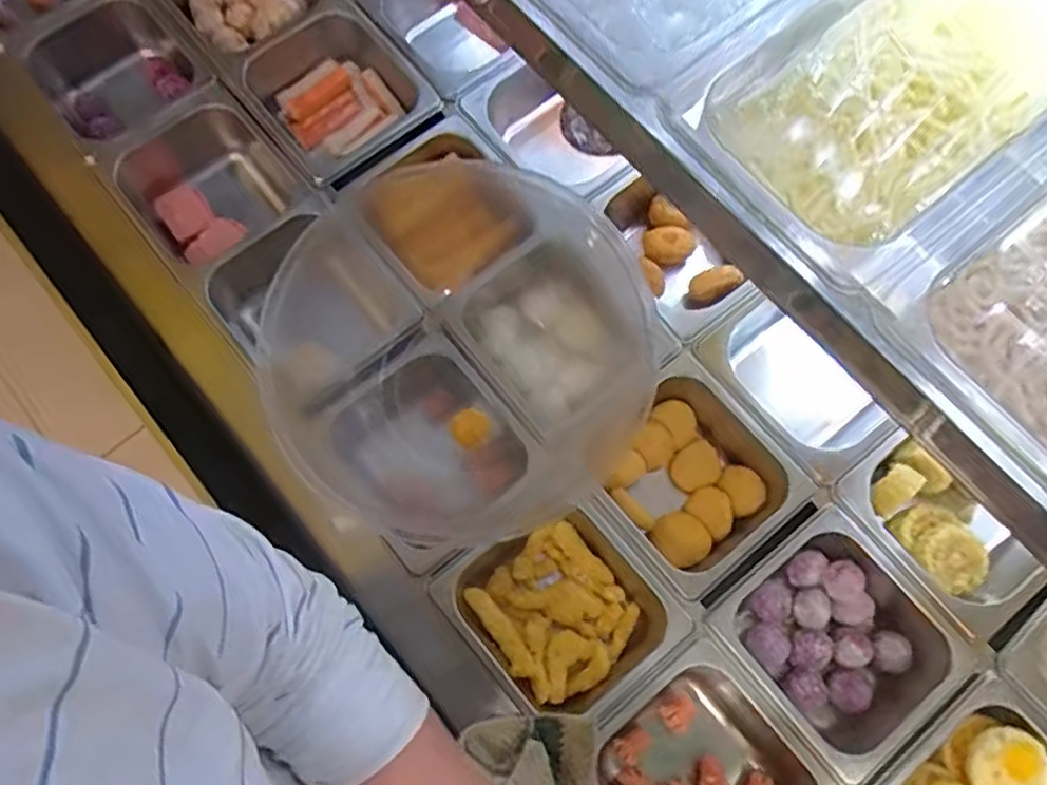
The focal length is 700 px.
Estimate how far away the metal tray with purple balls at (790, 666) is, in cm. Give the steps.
Opposite edges: (759, 558), (922, 725)
Physical size ≈ 20.3 cm
Size in the image = √((922 − 759)² + (725 − 558)²) = 233 px
Distance from the camera = focal length × physical size ÷ size in the image = 700 × 20.3 ÷ 233 = 61.0 cm
